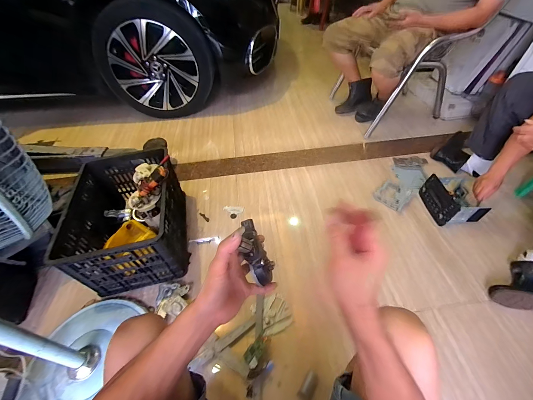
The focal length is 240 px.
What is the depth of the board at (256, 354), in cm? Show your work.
Edge pixels: (265, 339), (245, 361)
Real span ~ 9.4 cm
Span in the image = sqrt((265 - 245)**2 + (361 - 339)**2) = 30 px
Depth = focal length * real span / span in the image = 240 * 9.4 / 30 = 75.2 cm
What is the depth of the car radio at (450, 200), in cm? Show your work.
Edge pixels: (425, 207), (490, 207)
Real span ~ 29.1 cm
Span in the image = 490 - 425 = 65 px
Depth = focal length * real span / span in the image = 240 * 29.1 / 65 = 107.4 cm
